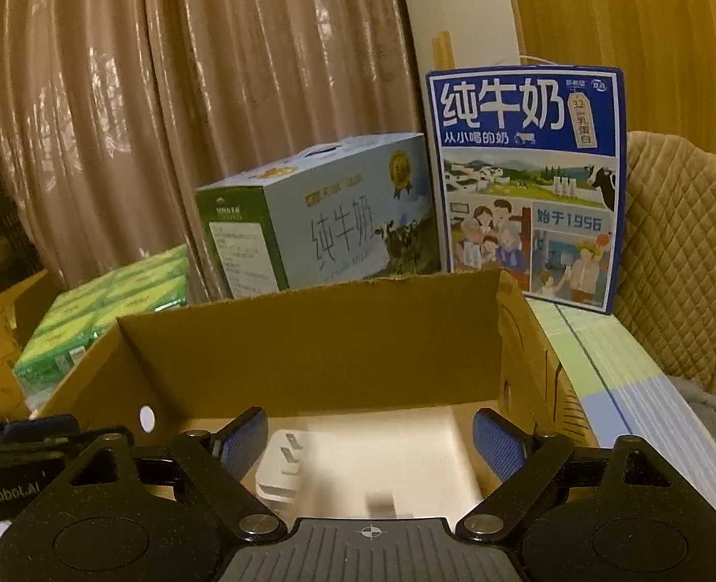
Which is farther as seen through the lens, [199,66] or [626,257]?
[199,66]

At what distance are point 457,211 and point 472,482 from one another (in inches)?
12.64

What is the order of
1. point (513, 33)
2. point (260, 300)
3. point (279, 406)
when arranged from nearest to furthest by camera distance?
point (260, 300) < point (279, 406) < point (513, 33)

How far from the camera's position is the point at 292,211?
327mm

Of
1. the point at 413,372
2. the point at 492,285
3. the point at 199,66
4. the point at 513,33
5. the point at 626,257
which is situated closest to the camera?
the point at 492,285

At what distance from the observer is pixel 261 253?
13.35 inches

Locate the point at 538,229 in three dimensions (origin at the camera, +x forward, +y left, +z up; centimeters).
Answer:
(39.8, -20.4, 7.2)

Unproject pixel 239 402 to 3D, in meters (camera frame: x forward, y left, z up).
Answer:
(0.331, 0.110, -0.101)

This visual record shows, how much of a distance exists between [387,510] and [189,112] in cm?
131.9

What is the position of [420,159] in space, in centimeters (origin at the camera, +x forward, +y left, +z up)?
(47.3, -7.9, 17.2)

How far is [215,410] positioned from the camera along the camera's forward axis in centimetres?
34.0

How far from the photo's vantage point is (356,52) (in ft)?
3.599

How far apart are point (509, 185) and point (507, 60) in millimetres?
232

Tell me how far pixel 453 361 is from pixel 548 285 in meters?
0.210

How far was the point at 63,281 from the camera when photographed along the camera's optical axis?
1.402m

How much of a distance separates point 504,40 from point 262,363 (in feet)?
1.743

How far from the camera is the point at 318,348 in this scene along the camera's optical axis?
0.292m

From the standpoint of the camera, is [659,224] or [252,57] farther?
[252,57]

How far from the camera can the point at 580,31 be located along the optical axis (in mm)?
375

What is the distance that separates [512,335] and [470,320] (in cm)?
4.7

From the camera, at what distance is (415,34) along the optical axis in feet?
3.200

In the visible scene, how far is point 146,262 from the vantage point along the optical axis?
21.31 inches

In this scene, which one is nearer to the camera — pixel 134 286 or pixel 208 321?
pixel 208 321
